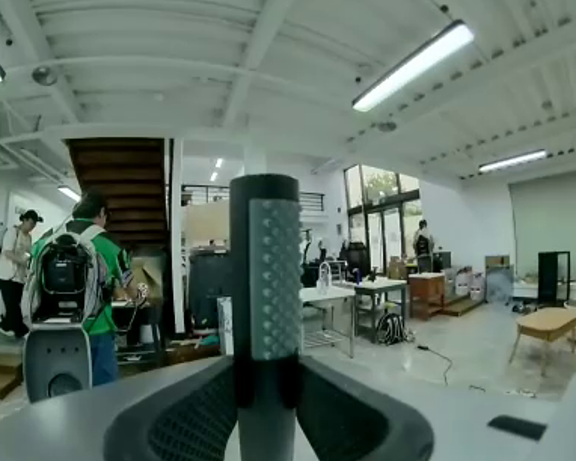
3D distance between the spot at pixel 134,65 and the spot at pixel 465,345 = 15.3 ft.
the spot at pixel 465,345 depth value = 7.6 ft.
nearer item, the spot at pixel 183,94 vs the spot at pixel 157,232 = The spot at pixel 183,94.
closest to lens, the spot at pixel 257,65 or the spot at pixel 343,350 = The spot at pixel 257,65.
the spot at pixel 183,94 → the spot at pixel 343,350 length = 11.4 ft.
sensor-to-spot at pixel 134,65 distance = 4.9 ft.
